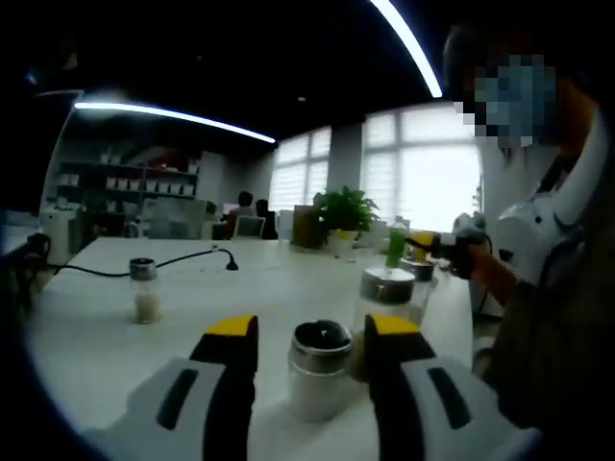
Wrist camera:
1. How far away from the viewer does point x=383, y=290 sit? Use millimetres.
174 mm
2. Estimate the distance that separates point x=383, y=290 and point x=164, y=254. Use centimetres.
72.0 cm
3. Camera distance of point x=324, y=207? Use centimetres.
113.4 cm
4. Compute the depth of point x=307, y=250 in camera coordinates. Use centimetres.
110.7 cm
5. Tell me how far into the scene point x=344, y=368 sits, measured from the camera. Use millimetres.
113 mm
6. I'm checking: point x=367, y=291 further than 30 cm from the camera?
no
